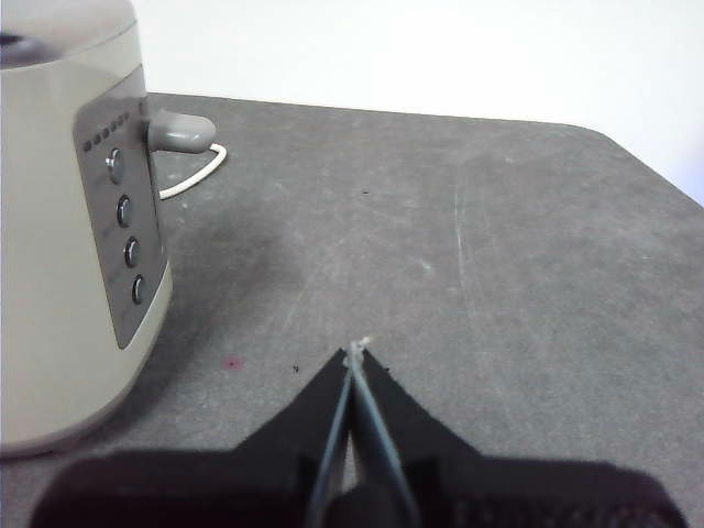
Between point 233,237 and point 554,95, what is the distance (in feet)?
1.84

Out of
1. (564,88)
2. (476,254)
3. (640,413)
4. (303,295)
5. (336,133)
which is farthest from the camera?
(564,88)

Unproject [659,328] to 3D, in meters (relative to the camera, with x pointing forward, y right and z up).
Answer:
(0.359, 0.215, -0.048)

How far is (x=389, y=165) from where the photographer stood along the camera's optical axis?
1.883ft

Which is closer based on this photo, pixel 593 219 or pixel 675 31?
pixel 593 219

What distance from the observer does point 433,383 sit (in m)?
0.29

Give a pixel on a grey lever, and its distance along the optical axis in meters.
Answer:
(175, 130), 0.241 meters

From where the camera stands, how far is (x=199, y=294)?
0.35 m

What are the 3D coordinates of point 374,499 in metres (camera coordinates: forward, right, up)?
(0.080, 0.002, -0.038)

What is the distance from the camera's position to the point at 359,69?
2.369 feet

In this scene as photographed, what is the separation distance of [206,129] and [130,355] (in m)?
0.12

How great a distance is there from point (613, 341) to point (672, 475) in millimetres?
103

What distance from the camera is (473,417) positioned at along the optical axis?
0.28m

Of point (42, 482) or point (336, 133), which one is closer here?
point (42, 482)

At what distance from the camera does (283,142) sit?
1.981 feet

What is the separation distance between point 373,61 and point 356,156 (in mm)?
210

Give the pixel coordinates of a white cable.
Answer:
(197,175)

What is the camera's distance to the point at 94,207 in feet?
0.64

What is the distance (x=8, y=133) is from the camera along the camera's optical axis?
15.5 cm
